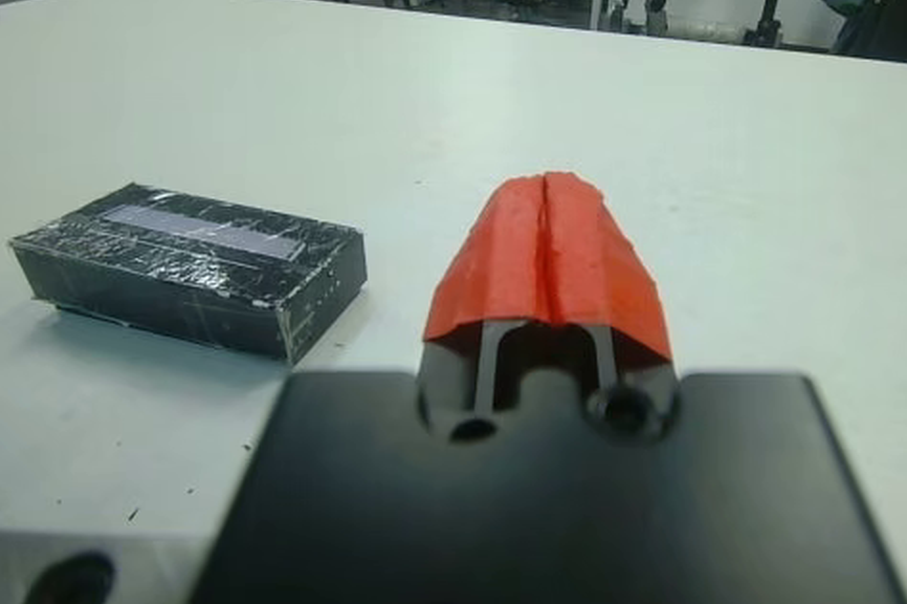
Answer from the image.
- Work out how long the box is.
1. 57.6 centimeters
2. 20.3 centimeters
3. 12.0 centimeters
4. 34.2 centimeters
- 3
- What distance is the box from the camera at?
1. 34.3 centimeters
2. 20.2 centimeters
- 2
